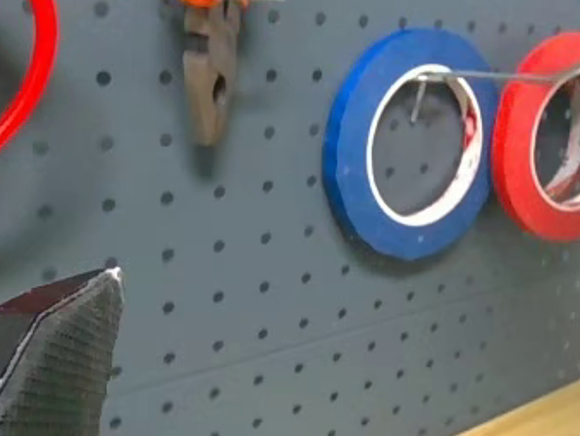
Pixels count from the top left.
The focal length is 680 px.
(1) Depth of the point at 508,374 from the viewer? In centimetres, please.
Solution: The point at 508,374 sits about 47.6 centimetres away.
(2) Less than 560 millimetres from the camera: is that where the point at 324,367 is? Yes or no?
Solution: yes
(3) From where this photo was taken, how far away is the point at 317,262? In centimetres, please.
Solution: Somewhere near 34.6 centimetres.
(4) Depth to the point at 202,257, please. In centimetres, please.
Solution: It's roughly 30.6 centimetres from the lens.
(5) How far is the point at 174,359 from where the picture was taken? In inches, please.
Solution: It's roughly 12.4 inches from the lens.
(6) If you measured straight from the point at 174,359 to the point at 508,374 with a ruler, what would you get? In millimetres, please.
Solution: My estimate is 267 millimetres.
